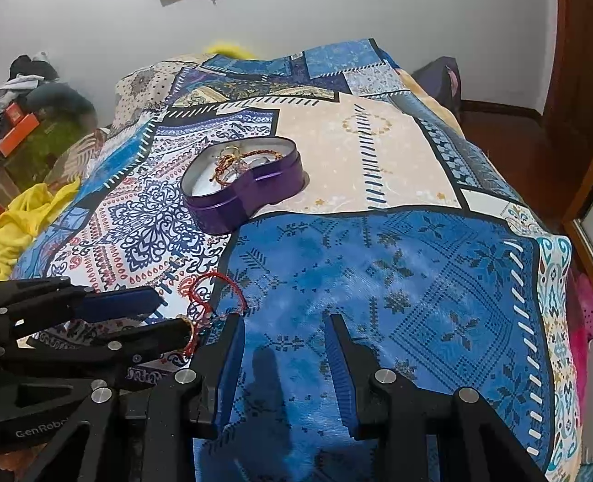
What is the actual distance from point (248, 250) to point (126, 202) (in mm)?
163

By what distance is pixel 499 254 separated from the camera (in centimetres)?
13.0

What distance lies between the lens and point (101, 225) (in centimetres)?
22.7

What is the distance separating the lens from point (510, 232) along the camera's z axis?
16.4 centimetres

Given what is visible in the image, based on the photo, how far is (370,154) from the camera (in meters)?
0.24

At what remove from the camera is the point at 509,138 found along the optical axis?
4.024ft

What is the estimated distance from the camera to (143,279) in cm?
18.8

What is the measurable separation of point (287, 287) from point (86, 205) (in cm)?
23.9

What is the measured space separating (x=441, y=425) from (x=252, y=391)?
8.9 centimetres

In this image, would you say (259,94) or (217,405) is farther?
(259,94)

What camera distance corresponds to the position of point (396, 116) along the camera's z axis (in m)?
0.29

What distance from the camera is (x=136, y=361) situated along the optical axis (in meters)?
0.11

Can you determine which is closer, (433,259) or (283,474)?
(283,474)

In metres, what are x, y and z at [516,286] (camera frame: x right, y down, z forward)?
(0.127, 0.024, 0.124)

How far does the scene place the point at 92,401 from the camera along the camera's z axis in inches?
1.98

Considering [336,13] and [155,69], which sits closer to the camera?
[155,69]

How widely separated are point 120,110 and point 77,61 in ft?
3.93

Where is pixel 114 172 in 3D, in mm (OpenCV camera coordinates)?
(-223, -88, 289)

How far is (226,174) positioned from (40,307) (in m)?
0.18

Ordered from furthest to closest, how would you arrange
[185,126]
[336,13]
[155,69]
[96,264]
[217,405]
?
[336,13] > [155,69] > [185,126] > [96,264] > [217,405]

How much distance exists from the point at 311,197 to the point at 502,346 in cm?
16.7

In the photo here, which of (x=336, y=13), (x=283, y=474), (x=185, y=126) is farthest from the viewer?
(x=336, y=13)

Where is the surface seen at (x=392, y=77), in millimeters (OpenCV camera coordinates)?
(222, -373, 538)
